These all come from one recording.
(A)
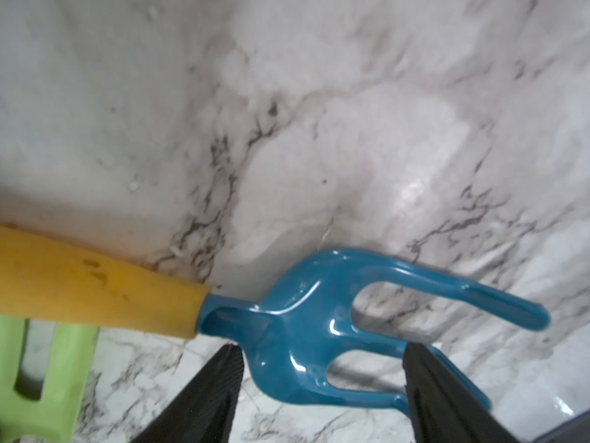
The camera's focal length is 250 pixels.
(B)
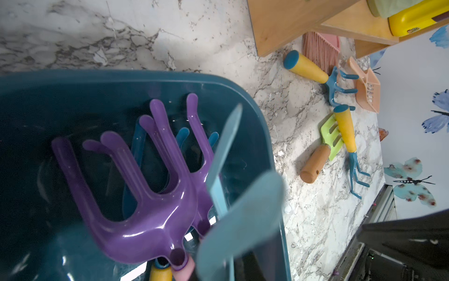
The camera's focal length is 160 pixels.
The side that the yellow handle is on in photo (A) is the left.
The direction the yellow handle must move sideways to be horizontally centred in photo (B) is left.
